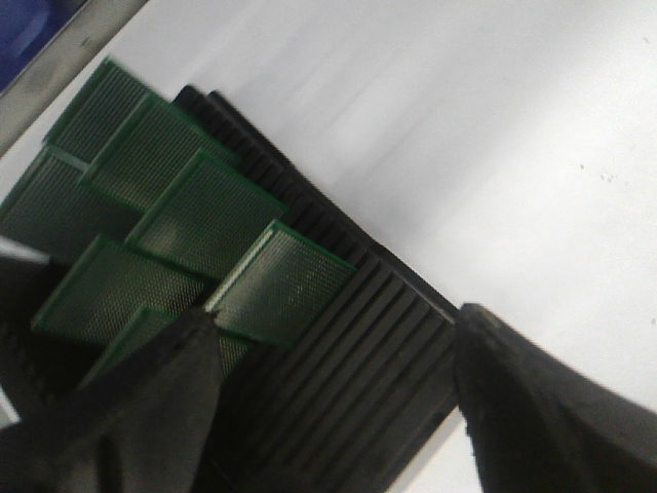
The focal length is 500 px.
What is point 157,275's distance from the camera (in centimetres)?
29.4

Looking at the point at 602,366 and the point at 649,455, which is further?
the point at 602,366

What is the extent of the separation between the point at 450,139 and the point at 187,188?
170mm

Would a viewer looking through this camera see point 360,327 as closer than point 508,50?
Yes

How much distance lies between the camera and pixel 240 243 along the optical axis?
303 millimetres

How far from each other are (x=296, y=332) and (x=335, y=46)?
0.207 metres

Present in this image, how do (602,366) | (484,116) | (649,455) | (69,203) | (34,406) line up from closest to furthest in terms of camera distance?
1. (649,455)
2. (34,406)
3. (602,366)
4. (69,203)
5. (484,116)

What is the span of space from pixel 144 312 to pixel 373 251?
0.418 ft

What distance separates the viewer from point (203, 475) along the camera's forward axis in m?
0.285

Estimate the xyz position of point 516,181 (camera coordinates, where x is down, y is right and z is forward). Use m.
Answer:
(-0.026, 0.115, 0.311)

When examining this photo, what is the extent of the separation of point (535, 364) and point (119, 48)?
42.1cm

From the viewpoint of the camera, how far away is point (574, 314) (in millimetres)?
285

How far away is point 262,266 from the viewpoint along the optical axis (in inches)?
9.58

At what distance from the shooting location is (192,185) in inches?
10.28

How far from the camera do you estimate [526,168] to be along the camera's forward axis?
1.021ft

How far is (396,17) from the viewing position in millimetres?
360

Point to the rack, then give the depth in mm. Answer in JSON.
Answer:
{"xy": [370, 361], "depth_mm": 276}

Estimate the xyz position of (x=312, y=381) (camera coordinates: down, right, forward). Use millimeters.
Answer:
(89, -9, 283)
